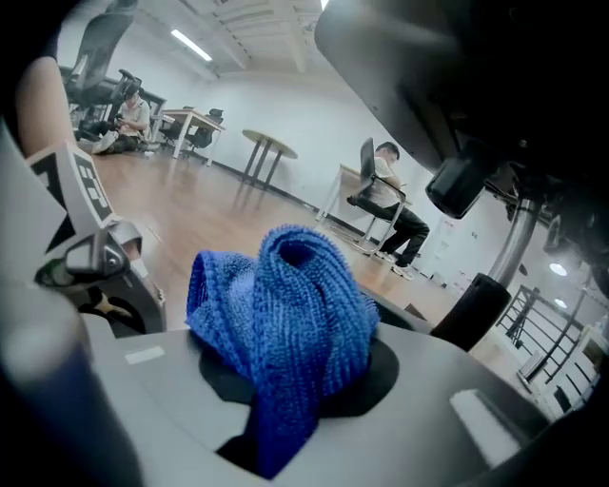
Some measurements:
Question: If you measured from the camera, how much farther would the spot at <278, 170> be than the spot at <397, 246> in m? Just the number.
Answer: 1.17

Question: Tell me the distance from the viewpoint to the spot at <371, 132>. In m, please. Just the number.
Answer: 2.19

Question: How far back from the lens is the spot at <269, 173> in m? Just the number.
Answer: 2.50

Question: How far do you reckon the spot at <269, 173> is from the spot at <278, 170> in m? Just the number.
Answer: 0.18

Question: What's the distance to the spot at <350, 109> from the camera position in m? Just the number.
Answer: 2.12

